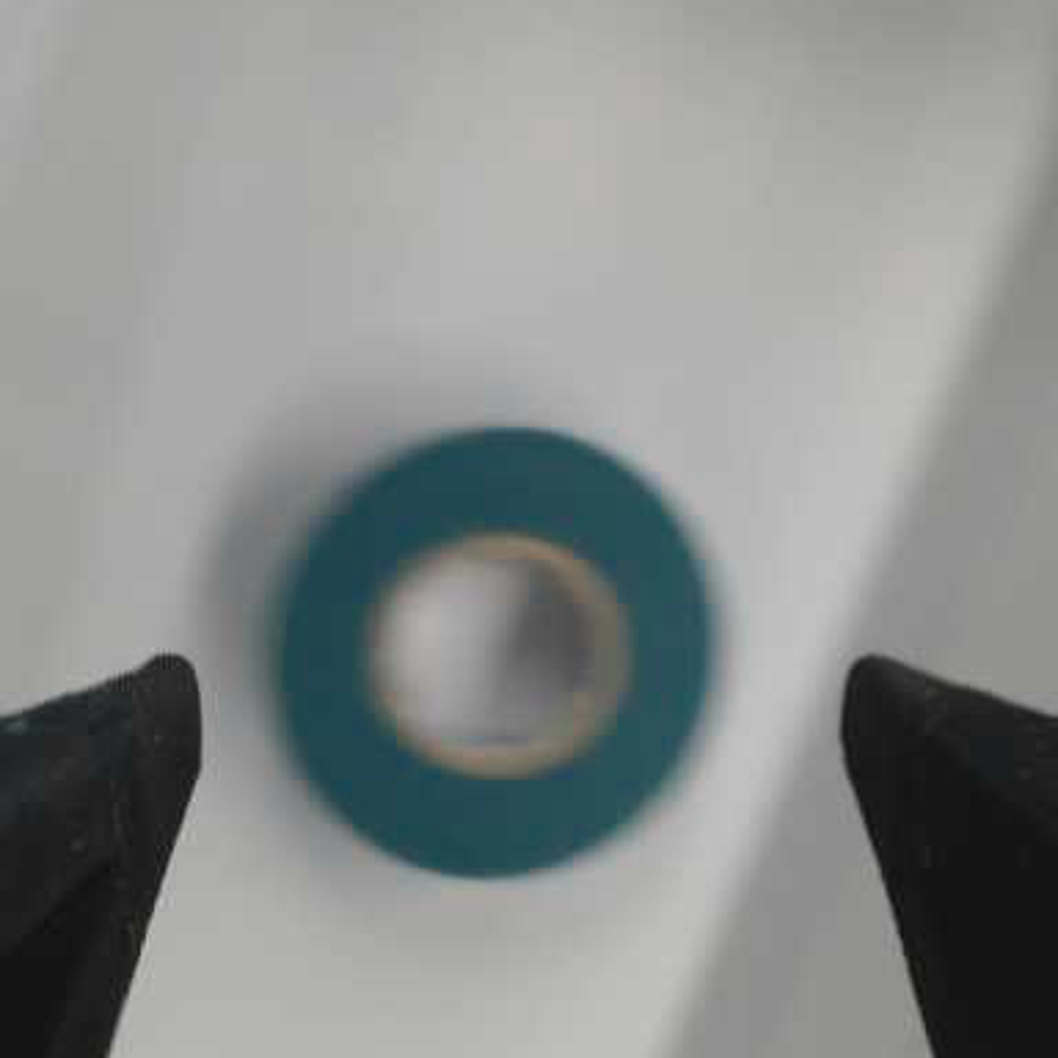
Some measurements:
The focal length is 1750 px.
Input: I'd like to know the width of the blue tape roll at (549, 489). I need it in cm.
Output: Close to 7.0 centimeters.
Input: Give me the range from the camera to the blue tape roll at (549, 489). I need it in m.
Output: That's 0.273 meters.
